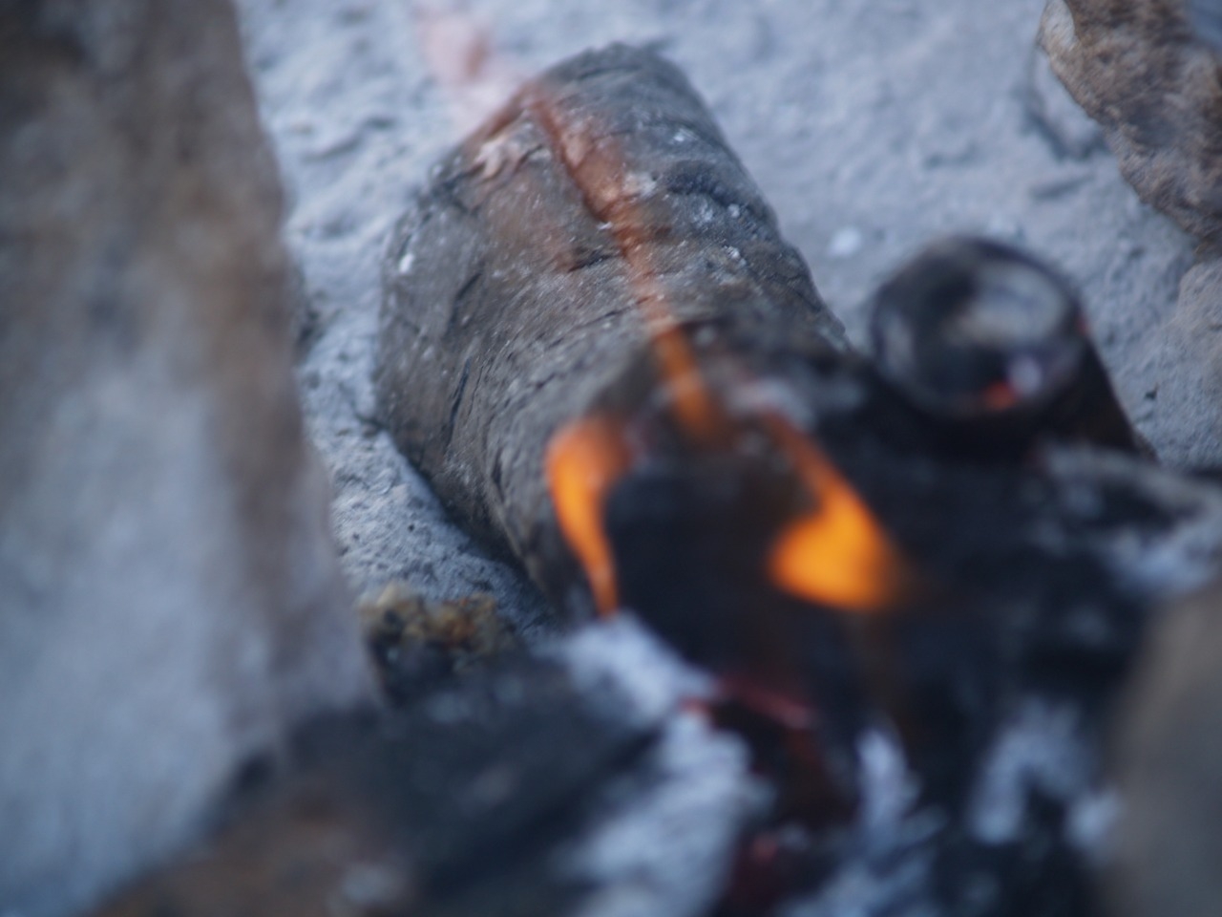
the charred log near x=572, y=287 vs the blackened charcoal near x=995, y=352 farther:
charred log
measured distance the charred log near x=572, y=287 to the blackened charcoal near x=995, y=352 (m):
0.168
